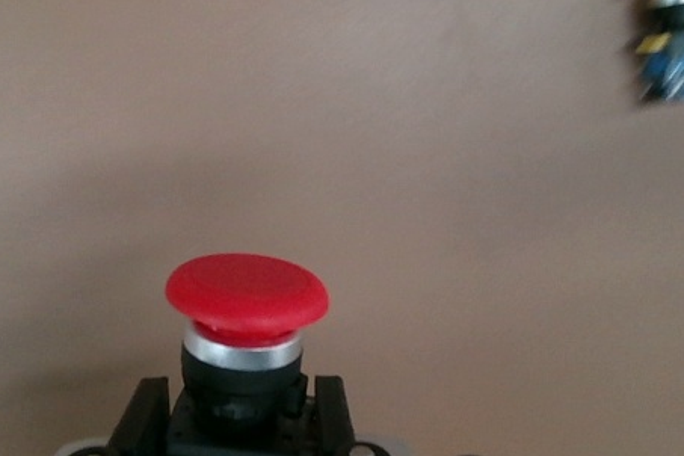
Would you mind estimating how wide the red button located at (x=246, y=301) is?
3.6 cm.

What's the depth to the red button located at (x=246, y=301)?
12.9 cm.

